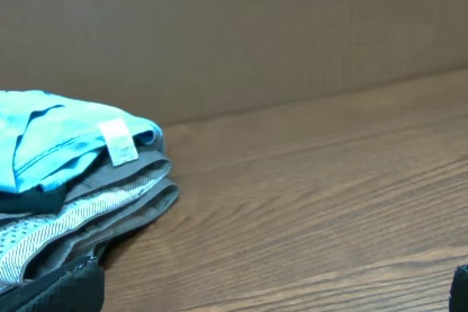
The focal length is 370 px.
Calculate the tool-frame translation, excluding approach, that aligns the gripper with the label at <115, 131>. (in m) 0.170 m to the left, 0.077 m down
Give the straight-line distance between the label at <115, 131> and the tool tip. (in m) 0.331 m
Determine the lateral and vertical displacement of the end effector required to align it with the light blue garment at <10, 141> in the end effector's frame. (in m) 0.229 m to the left, 0.058 m down
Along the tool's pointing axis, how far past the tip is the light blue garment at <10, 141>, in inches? 8.2 in
